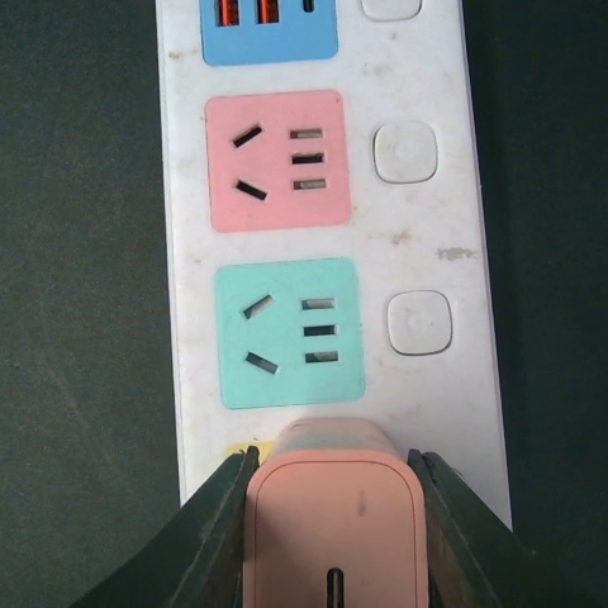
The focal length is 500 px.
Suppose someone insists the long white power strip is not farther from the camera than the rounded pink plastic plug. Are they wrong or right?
Wrong.

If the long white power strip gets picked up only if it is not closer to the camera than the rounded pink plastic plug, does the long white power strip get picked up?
Yes.

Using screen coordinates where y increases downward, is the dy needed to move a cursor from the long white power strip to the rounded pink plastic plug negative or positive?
Positive.

